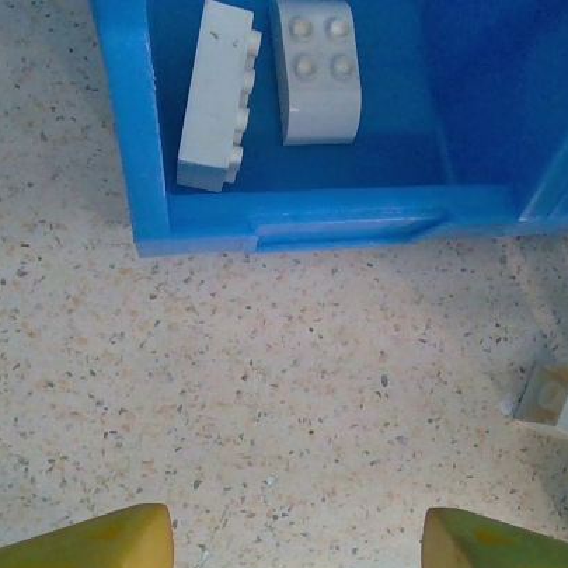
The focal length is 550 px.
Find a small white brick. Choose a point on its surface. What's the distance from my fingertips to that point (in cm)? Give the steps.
Where the fingertips would meet: at (296, 536), depth ≈ 9.3 cm
Small white brick: at (314, 49), depth ≈ 22.6 cm
Forward = object depth - fingertip depth = 22.6 - 9.3 = 13.3 cm
Right of the fingertips ≈ 1.0 cm
Down from the fingertips ≈ -15.3 cm
Total distance = √(forward² + right² + down²) = √(13.3² + 1.0² + (-15.3)²) = 20.3 cm
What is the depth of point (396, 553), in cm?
24.9
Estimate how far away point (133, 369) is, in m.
0.229
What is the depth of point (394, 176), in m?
0.252
